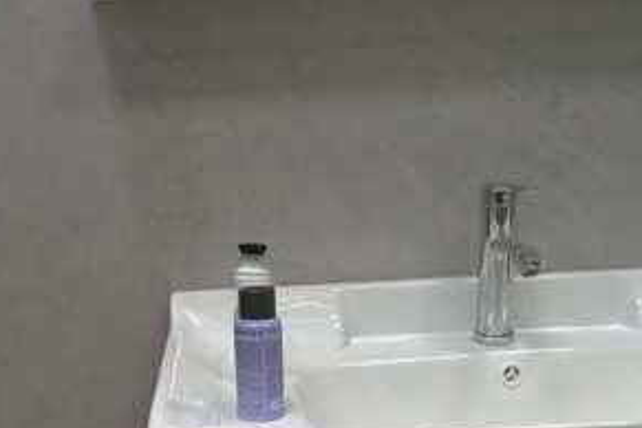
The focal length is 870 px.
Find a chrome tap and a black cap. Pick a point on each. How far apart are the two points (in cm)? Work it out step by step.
Chrome tap: at (508, 254), depth ≈ 103.4 cm
Black cap: at (257, 298), depth ≈ 77.6 cm
Difference in the image plane ≈ 31.4 cm
Depth difference = 103.4 - 77.6 = 25.8 cm
Straight-line distance = sqrt(difference in the image plane^2 + depth difference^2) = sqrt(31.4^2 + 25.8^2) = 40.6 cm
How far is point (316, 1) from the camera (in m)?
1.062
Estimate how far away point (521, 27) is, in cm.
107.4
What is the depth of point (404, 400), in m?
1.006
